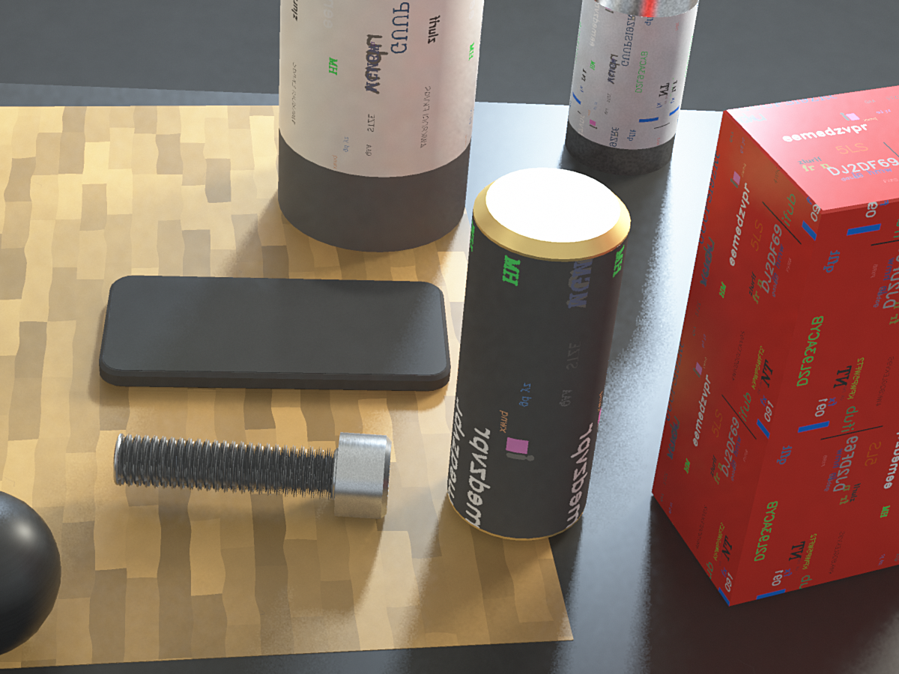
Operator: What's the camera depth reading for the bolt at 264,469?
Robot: 0.648 metres
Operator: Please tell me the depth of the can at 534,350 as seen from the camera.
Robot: 0.598 metres
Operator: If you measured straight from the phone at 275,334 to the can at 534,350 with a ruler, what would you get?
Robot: 0.168 metres
